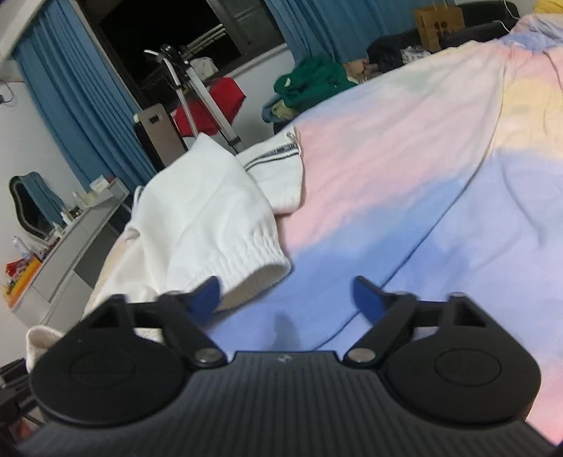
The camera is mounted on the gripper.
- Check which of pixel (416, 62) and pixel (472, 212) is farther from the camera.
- pixel (416, 62)
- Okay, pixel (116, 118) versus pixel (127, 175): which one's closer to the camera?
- pixel (116, 118)
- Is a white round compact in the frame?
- nope
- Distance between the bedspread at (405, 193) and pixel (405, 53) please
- 52.3 in
